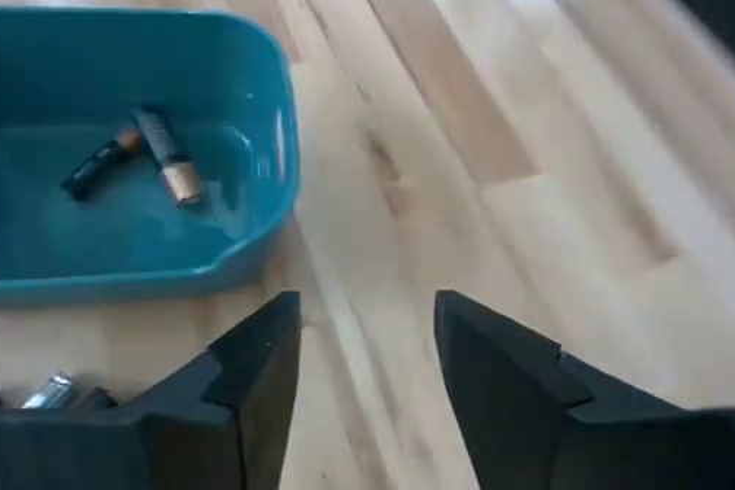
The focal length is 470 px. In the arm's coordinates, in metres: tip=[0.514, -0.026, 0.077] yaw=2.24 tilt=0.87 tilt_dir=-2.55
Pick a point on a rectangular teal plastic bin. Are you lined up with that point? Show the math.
Rectangular teal plastic bin: at (5, 88)
Spot straight below the gripper: (337, 389)
Error right in the picture ≈ -0.149 m
Error up in the picture ≈ 0.118 m
Picture right, in the arm's axes = (cos(yaw), sin(yaw)) = (cos(2.24), sin(2.24)) = (-0.620, 0.784)
Picture up, in the arm's axes = (-sin(yaw), cos(yaw)) = (-0.784, -0.620)
Move = error right · picture right + error up · picture up = -0.149 · (-0.620, 0.784) + 0.118 · (-0.784, -0.620) = (0.000, -0.190) m
Goal = tip + move = (0.514, -0.026) + (0.000, -0.190) = (0.514, -0.216) m
Length of the move = √(0.000² + (-0.190)²) = 0.190 m
Lined up (within 0.02 m)? 0.190 ≥ 0.02, so no
